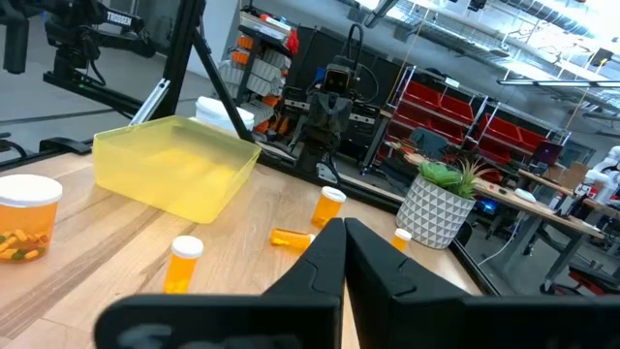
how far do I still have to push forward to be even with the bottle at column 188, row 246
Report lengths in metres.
0.142 meters
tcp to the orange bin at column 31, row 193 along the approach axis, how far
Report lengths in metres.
0.141 meters
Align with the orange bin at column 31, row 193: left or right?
left
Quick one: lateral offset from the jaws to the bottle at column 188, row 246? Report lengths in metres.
left 0.120 meters
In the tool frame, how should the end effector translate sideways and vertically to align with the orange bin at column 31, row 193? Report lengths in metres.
left 0.244 meters / down 0.049 meters
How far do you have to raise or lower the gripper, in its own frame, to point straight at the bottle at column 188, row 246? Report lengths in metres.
down 0.101 meters
